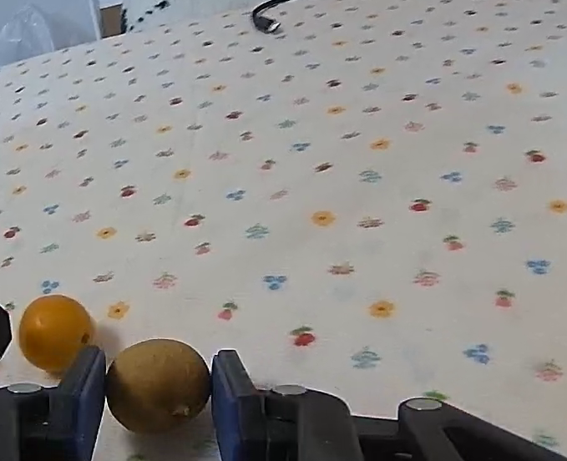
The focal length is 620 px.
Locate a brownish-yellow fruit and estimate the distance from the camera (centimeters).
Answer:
(158, 384), 12.7 centimeters

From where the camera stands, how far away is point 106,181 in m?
0.282

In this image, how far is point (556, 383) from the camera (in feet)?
0.515

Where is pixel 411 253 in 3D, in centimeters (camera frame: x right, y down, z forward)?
(4.3, 0.8, 20.9)

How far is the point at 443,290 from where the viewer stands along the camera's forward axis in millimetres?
193

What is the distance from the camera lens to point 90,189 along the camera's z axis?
280 millimetres

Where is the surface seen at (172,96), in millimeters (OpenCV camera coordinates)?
(-62, -76, 346)

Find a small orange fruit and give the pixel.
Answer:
[56,321]

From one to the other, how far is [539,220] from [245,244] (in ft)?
0.352

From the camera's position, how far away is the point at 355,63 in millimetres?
336

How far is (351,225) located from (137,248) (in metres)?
0.082

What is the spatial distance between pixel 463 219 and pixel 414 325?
0.173 feet

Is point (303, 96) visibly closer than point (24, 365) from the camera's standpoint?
No

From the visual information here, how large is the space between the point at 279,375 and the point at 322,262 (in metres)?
0.049

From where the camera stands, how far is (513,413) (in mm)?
153

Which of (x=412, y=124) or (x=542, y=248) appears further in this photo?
(x=412, y=124)

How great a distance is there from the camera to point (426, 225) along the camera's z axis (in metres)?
0.219

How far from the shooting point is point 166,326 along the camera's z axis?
20.0 centimetres

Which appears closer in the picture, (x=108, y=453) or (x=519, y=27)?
(x=108, y=453)
